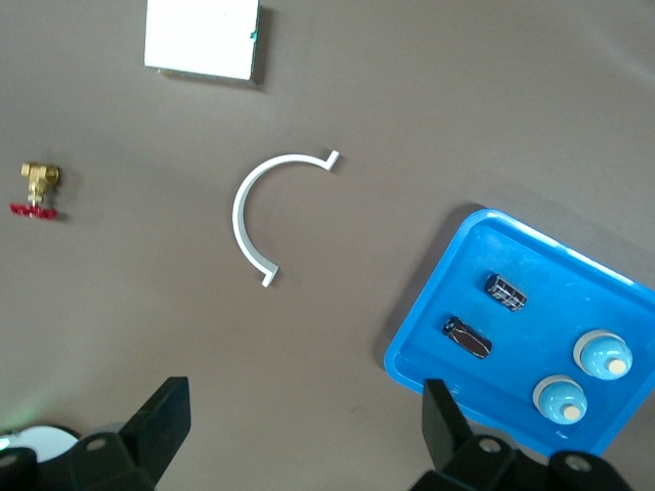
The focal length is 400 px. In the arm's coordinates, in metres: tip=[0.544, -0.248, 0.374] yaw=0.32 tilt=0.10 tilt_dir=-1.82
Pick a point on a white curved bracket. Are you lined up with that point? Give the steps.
White curved bracket: at (269, 268)
Going straight down, the gripper lands at: (338, 246)
Gap right in the picture ≈ -0.093 m
Gap up in the picture ≈ -0.026 m
Picture right, in the arm's axes = (cos(yaw), sin(yaw)) = (cos(0.32), sin(0.32)) = (0.949, 0.315)
Picture up, in the arm's axes = (-sin(yaw), cos(yaw)) = (-0.315, 0.949)
Move = gap right * picture right + gap up * picture up = -0.093 * (0.949, 0.315) + (-0.026) * (-0.315, 0.949) = (-0.080, -0.054) m
New position = tip + move = (0.544, -0.248) + (-0.080, -0.054) = (0.464, -0.302) m
Length of the move = sqrt((-0.080)^2 + (-0.054)^2) = 0.097 m
Lined up (within 0.02 m)? 0.097 >= 0.02, so no
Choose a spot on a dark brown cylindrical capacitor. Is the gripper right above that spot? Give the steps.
Dark brown cylindrical capacitor: at (455, 329)
Going straight down, the gripper lands at: (338, 246)
Gap right in the picture ≈ 0.154 m
Gap up in the picture ≈ -0.109 m
Picture right, in the arm's axes = (cos(yaw), sin(yaw)) = (cos(0.32), sin(0.32)) = (0.949, 0.315)
Picture up, in the arm's axes = (-sin(yaw), cos(yaw)) = (-0.315, 0.949)
Move = gap right * picture right + gap up * picture up = 0.154 * (0.949, 0.315) + (-0.109) * (-0.315, 0.949) = (0.180, -0.055) m
New position = tip + move = (0.544, -0.248) + (0.180, -0.055) = (0.724, -0.303) m
Length of the move = sqrt(0.180^2 + (-0.055)^2) = 0.188 m
Lined up (within 0.02 m)? 0.188 >= 0.02, so no
